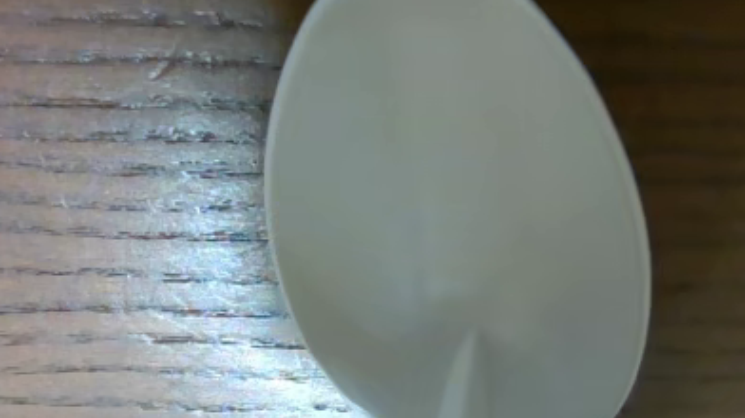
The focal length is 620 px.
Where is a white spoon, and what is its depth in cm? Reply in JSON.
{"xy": [457, 225], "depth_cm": 6.7}
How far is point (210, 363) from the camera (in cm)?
8.3
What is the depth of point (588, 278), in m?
0.070
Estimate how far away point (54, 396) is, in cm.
8.6
